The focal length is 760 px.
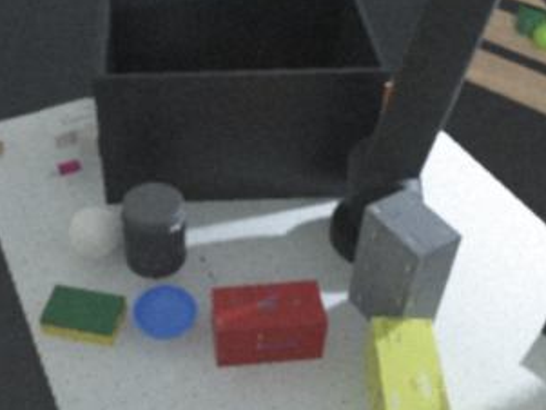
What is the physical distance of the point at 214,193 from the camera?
1.10m

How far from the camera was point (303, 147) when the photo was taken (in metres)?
1.06

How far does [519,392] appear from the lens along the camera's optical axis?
0.92 metres

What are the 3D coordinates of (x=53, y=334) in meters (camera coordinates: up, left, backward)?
(-0.159, 0.268, -0.918)

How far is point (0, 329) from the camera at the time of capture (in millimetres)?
1700

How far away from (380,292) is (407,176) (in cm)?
14.6

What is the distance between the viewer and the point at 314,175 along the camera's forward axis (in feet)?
3.62

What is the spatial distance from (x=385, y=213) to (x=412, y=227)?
0.04 meters

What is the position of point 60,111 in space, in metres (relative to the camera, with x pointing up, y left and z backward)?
(0.150, 0.342, -1.203)

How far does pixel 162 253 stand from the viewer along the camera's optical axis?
961 millimetres

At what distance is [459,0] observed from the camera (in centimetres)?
79.0

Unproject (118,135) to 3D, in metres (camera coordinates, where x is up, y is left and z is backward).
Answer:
(0.093, 0.207, -1.009)

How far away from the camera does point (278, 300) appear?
89.7cm

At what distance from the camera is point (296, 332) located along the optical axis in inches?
34.83
